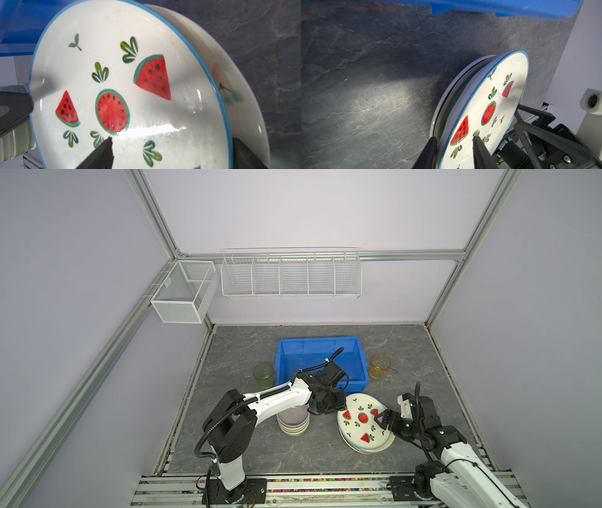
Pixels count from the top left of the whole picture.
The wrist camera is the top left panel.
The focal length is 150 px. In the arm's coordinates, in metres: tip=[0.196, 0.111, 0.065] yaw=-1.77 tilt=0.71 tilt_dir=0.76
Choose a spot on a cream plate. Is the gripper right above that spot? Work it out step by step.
Cream plate: at (242, 85)
Going straight down, the gripper lands at: (181, 136)
Gap right in the image ≈ 0.038 m
Gap up in the image ≈ 0.039 m
Image right, in the arm's axes = (cos(yaw), sin(yaw)) = (cos(-1.77), sin(-1.77)) = (-0.198, -0.980)
Image up, in the arm's axes = (-sin(yaw), cos(yaw)) = (0.980, -0.198)
Move = gap right * image right + gap up * image up = 0.038 * (-0.198, -0.980) + 0.039 * (0.980, -0.198) = (0.031, -0.045) m
Target = tip + move = (0.196, 0.111) + (0.031, -0.045) = (0.227, 0.066) m
Distance to move = sqrt(0.031^2 + (-0.045)^2) = 0.055 m
Lined up (within 0.02 m)? 0.055 >= 0.02, so no
